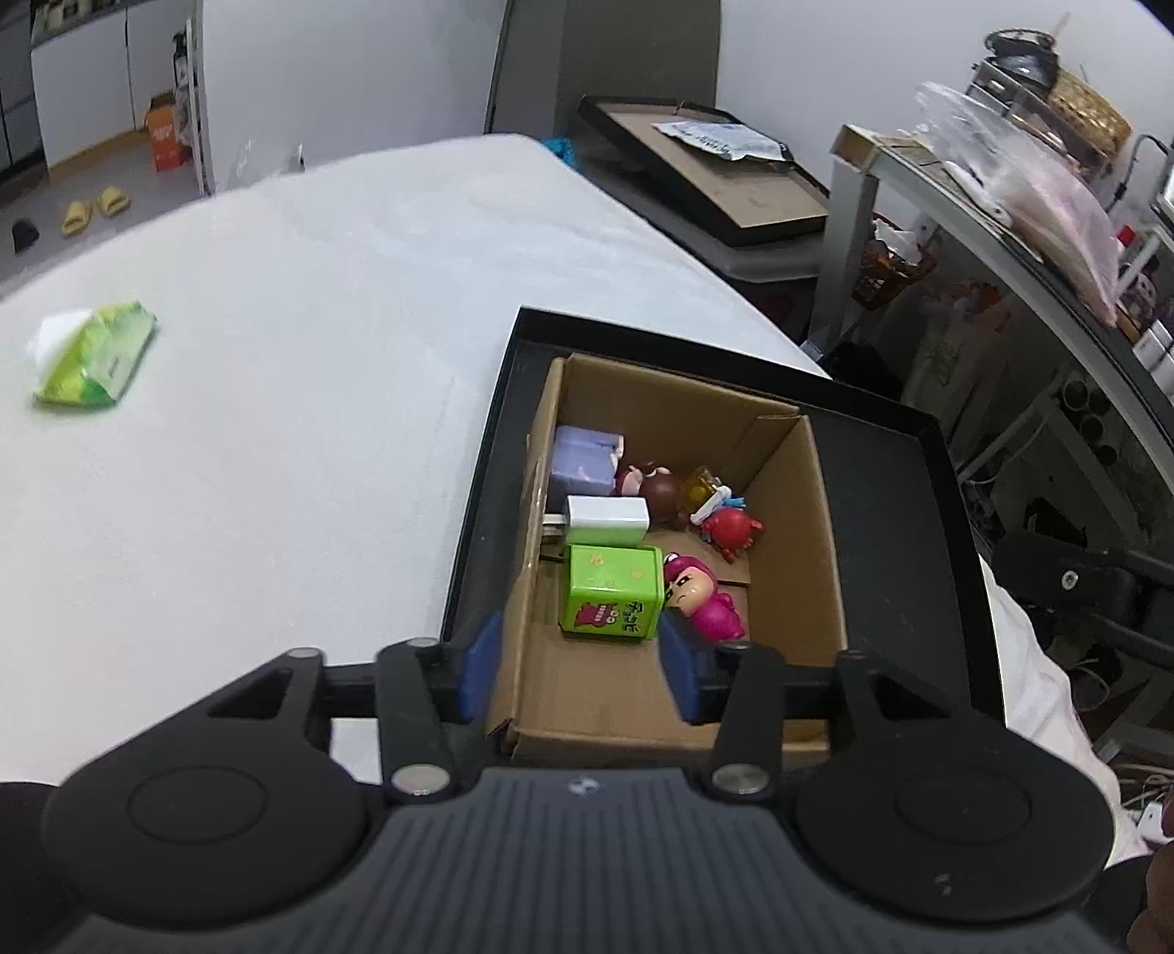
When the shallow black tray near (910,577) is moved to the pink figurine near (690,584), does it go right or left in the photo?
Left.
Hey, the place where the red figurine near (731,531) is: how would the pink figurine near (690,584) have to move to get there, in the camera's left/right, up/down and forward/back?
3.1cm to the right, 2.6cm up and 3.0cm forward.
Is the red figurine near (731,531) narrow enough for a 4cm grip? Return a boolean.
True
